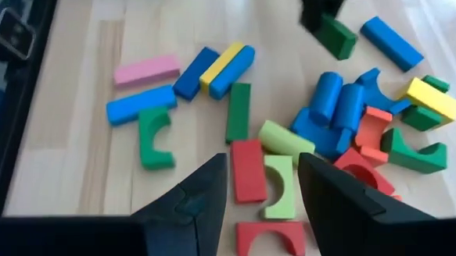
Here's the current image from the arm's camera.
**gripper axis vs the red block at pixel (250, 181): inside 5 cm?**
No.

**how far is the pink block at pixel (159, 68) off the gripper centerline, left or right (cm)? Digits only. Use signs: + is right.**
-11.1

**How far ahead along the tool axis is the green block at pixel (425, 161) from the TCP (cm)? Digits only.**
14.1

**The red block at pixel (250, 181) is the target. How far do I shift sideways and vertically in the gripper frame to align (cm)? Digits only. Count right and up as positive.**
[-0.2, -8.3]

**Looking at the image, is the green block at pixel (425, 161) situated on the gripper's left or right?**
right

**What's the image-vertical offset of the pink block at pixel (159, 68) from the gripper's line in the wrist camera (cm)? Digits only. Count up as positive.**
0.9

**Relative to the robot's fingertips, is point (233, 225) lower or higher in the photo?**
Lower.

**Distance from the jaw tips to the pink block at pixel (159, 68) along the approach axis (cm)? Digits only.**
21.7

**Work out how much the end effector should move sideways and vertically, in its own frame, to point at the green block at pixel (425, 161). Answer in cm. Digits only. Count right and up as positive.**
[18.6, -7.7]

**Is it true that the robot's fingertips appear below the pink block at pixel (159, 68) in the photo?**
Yes.

